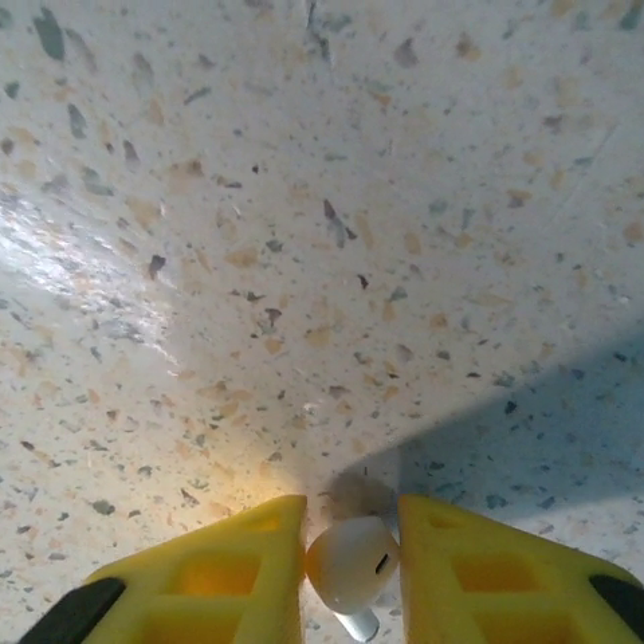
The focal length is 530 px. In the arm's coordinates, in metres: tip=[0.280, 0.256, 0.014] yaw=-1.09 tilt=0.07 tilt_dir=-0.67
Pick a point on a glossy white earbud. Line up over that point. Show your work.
Glossy white earbud: pixel (346, 561)
Spot straight below the gripper: (353, 522)
Offset right in the picture ≈ -0.001 m
Offset up in the picture ≈ -0.003 m
Picture right, in the arm's axes = (cos(yaw), sin(yaw)) = (cos(-1.09), sin(-1.09)) = (0.462, -0.887)
Picture up, in the arm's axes = (-sin(yaw), cos(yaw)) = (0.887, 0.462)
Move = offset right × picture right + offset up × picture up = -0.001 × (0.462, -0.887) + (-0.003) × (0.887, 0.462) = (-0.003, 0.000) m
New position = tip + move = (0.280, 0.256) + (-0.003, 0.000) = (0.277, 0.256) m
Distance to move = √((-0.003)² + 0.000²) = 0.003 m
Lined up to begin with (within 0.02 m)? 0.003 < 0.02, so yes
